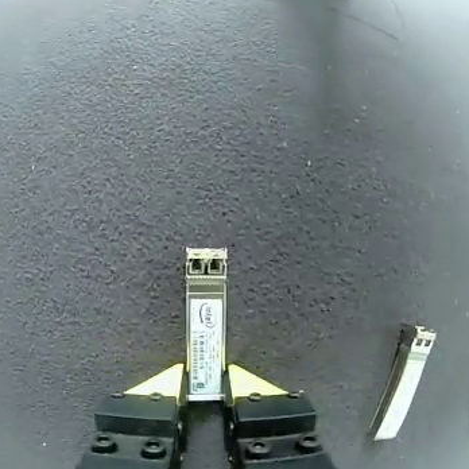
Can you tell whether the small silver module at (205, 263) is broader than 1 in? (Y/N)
N.
